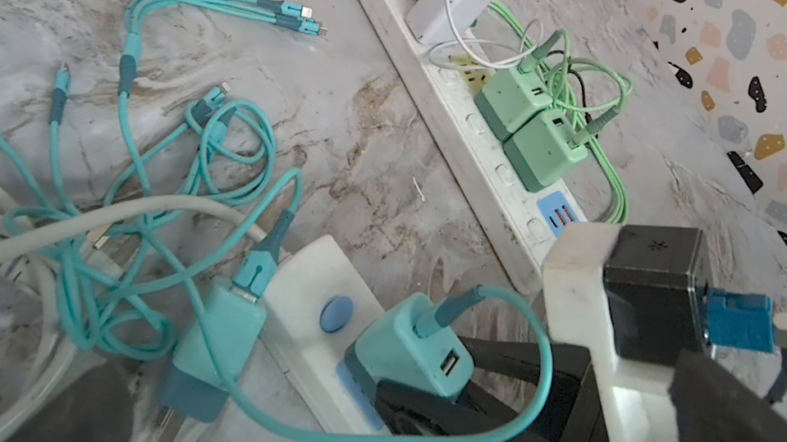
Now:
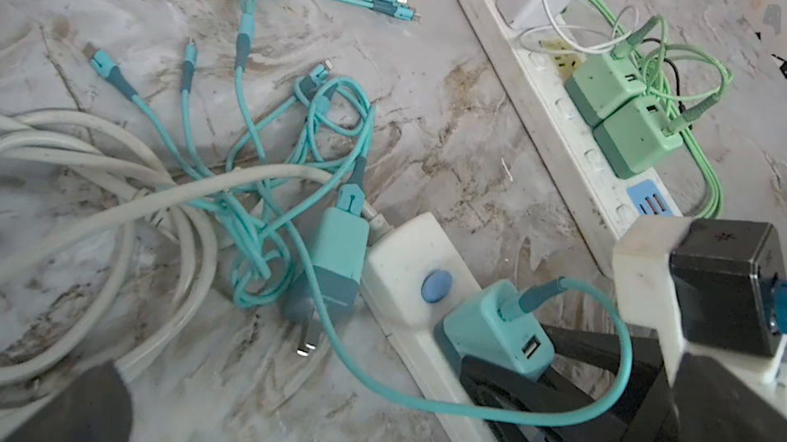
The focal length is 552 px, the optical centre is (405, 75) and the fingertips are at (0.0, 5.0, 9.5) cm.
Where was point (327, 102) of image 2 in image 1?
[223, 127]
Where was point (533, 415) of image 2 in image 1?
[454, 439]
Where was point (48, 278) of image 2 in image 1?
out of view
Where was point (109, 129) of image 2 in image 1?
out of view
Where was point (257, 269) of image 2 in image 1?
[142, 318]
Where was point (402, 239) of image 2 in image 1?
[299, 266]
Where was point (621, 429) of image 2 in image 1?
out of view
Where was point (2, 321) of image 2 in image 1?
out of view
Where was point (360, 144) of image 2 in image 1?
[262, 172]
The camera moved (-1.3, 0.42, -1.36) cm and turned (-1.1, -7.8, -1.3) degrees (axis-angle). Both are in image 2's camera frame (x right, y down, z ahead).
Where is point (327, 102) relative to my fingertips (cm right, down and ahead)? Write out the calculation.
Match in image 1: (223, 127)
Lens distortion: small
With the camera's turn undone = (223, 127) rotated by (1.1, 7.8, 1.3) degrees = (302, 112)
Shift in x = 302 - 327 = -25 px
Pixels from centre = 302 - 405 = -103 px
Depth = (focal length * move right - pixels from centre * move ahead) / shift = (552 * (-1.3) - (-103) * (-1.36)) / (-25) = (-717.6 - 140.08) / (-25) = -857.68 / (-25) = 34.3 cm
Right of the camera: about -4.8 cm
Down from the camera: about 1.5 cm
Offset = (right, down, depth) - fingertips = (-4.8, 1.5, 34.3) - (0.0, 5.0, 9.5) = (-4.8, -3.5, 24.8) cm
Between the fingers? no
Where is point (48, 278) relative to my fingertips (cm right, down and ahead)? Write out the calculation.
Match in image 1: out of view, so can't triangulate
Depth: about 24.8 cm
Right of the camera: about -16.0 cm
Down from the camera: about 8.5 cm
Offset = (right, down, depth) - fingertips = (-16.0, 8.5, 24.8) - (0.0, 5.0, 9.5) = (-16.0, 3.5, 15.3) cm
Between the fingers? no
